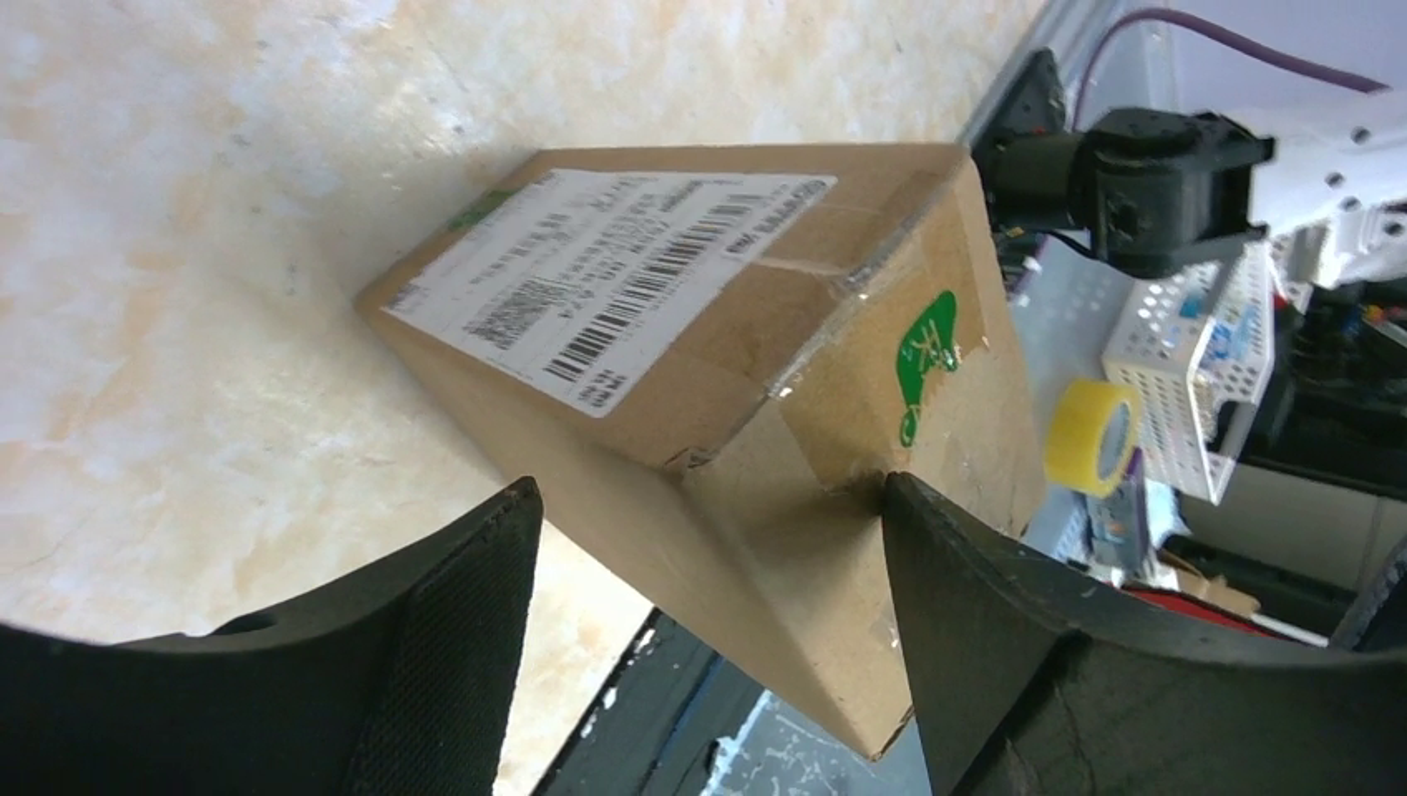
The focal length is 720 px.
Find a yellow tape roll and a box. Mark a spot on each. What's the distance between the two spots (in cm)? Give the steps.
Yellow tape roll: pixel (1092, 438), depth: about 63.5 cm
Box: pixel (701, 322), depth: about 14.9 cm
Gap in the image plane: about 34.3 cm
Depth gap = 63.5 - 14.9 = 48.6 cm
Straight-line distance = sqrt(gap in the image plane^2 + depth gap^2) = sqrt(34.3^2 + 48.6^2) = 59.5 cm
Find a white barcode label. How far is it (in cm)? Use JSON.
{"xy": [573, 282], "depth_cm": 18.6}
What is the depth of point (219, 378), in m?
0.218
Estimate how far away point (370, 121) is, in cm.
23.0
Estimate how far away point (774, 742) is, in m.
0.465
